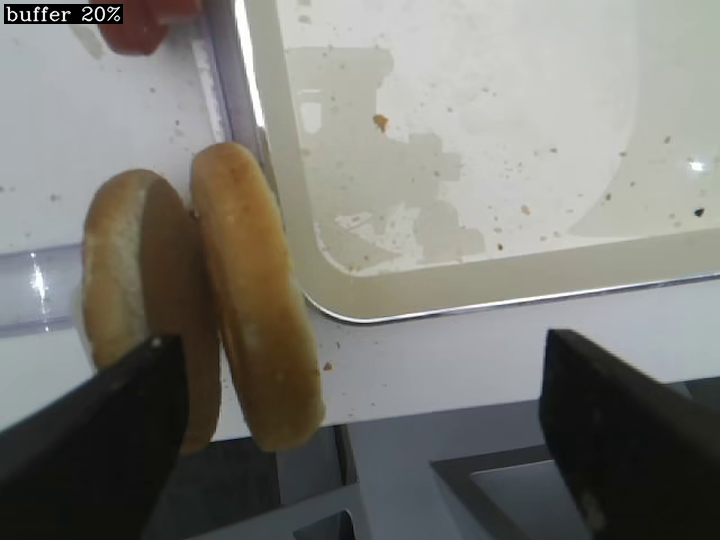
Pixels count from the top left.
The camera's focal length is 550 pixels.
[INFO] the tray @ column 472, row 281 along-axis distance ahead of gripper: 9 centimeters
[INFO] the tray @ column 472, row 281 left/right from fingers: Right: 4 centimeters
